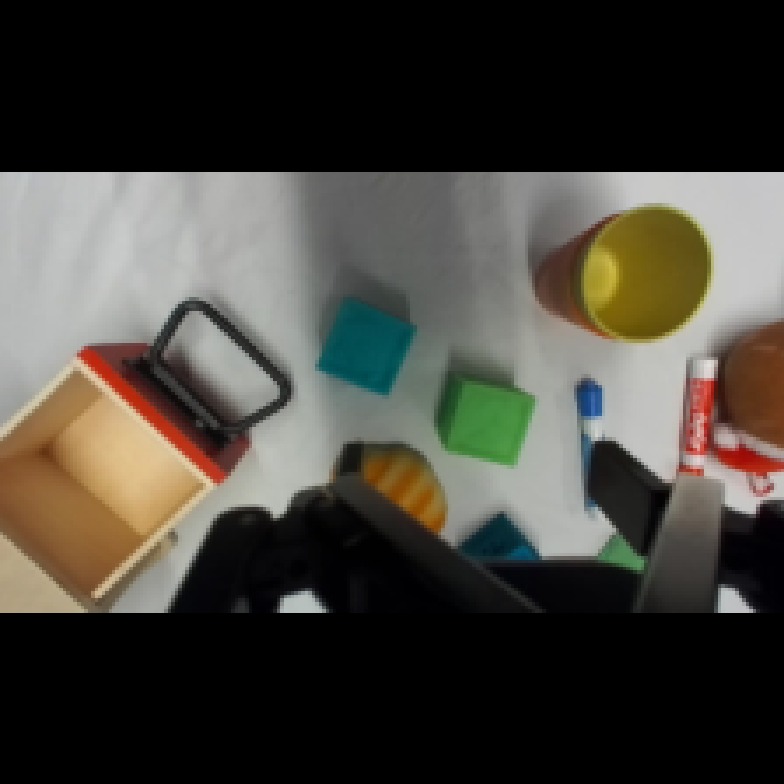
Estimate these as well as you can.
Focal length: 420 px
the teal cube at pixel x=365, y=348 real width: 5.5 cm
